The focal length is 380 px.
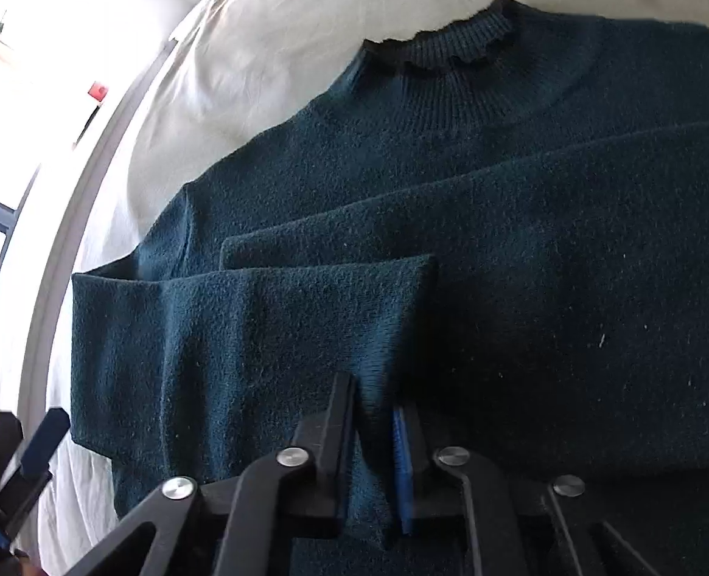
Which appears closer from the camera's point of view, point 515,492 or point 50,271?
point 515,492

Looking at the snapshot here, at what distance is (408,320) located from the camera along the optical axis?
0.391 feet

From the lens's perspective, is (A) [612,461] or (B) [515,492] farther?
(A) [612,461]

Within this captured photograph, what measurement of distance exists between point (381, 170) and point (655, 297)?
13.0 centimetres

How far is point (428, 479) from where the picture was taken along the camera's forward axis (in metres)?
0.075

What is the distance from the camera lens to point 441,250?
0.144 metres

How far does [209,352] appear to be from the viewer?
0.166 meters

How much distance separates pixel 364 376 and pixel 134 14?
209.8 cm

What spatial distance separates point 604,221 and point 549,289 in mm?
33

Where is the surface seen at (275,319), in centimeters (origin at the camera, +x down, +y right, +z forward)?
(1.2, -3.1, 14.7)

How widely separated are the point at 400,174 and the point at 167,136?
0.342 m

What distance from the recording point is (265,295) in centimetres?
15.1

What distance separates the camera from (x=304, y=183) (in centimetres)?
19.8

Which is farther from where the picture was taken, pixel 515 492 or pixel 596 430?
pixel 596 430

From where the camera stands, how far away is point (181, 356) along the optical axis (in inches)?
6.78

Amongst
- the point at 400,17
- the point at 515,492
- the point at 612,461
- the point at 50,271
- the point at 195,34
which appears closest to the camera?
the point at 515,492

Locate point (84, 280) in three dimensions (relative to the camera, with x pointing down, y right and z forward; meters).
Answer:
(-0.006, -0.217, 0.247)

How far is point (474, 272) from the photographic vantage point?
135 millimetres

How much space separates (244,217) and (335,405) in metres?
0.145

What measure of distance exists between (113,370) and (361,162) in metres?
0.208

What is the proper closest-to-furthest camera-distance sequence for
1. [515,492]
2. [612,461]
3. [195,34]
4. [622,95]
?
[515,492] → [612,461] → [622,95] → [195,34]

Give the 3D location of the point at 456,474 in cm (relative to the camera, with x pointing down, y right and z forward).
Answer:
(4.0, 2.1, 7.2)

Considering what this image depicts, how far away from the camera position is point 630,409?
0.300ft
